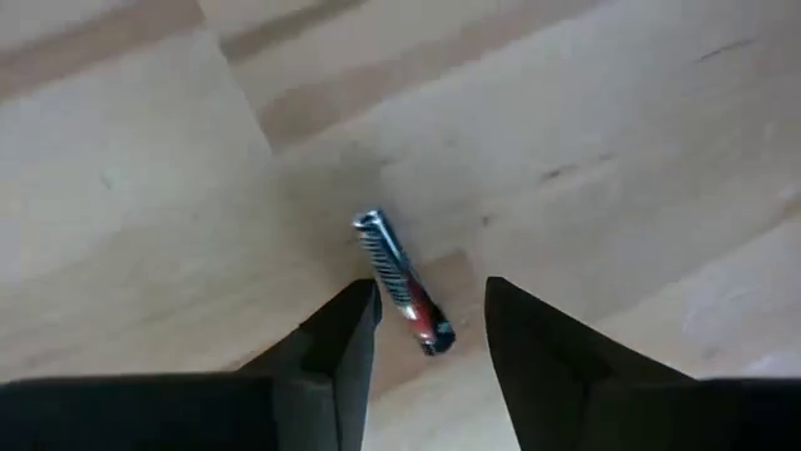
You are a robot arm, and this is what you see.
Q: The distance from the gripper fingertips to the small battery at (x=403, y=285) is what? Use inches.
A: 0.4 inches
